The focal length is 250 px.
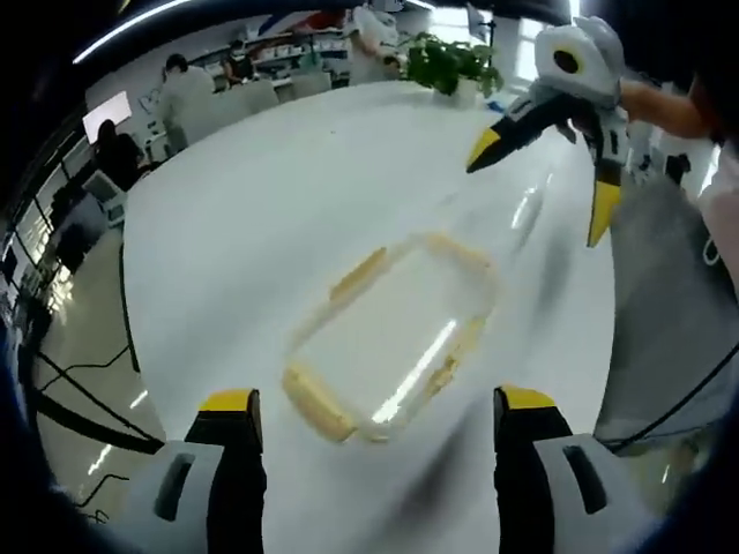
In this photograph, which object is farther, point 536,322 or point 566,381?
point 536,322

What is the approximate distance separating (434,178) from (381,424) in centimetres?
32.6

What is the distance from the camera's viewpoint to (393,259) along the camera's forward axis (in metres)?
0.241

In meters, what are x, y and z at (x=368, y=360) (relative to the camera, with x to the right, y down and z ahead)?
(-0.006, 0.063, 0.180)

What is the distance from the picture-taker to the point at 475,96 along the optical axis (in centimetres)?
64.4

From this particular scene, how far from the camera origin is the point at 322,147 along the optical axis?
43.4 cm

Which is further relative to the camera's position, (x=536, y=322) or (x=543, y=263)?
(x=543, y=263)

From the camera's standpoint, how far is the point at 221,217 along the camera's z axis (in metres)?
0.304

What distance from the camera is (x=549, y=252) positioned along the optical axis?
24.5 centimetres

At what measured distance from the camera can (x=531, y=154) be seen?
0.445 metres

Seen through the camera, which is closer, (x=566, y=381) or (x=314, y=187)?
(x=566, y=381)

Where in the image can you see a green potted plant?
(449, 62)

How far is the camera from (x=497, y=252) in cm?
24.5

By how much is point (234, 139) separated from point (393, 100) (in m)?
0.559

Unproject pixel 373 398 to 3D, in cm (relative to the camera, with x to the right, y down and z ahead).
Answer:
(-0.3, 8.7, 16.1)

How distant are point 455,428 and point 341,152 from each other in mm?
446

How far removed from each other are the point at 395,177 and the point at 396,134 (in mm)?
206

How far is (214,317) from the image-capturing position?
20.3 centimetres
